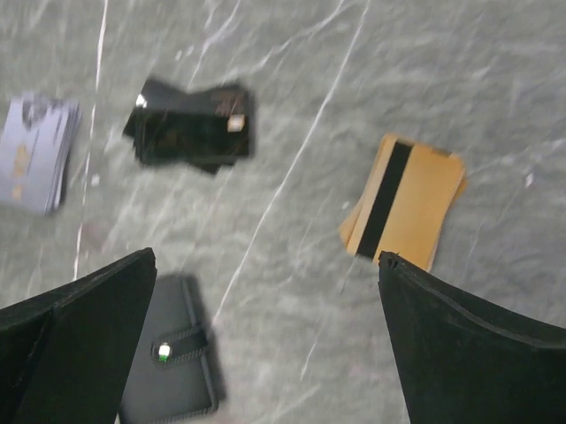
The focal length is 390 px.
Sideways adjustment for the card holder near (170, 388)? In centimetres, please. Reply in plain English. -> 7.7 cm to the left.
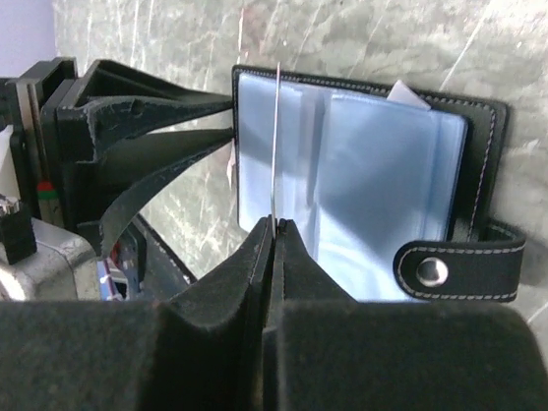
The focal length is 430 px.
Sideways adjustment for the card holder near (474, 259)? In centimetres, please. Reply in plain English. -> 6.0 cm to the right.
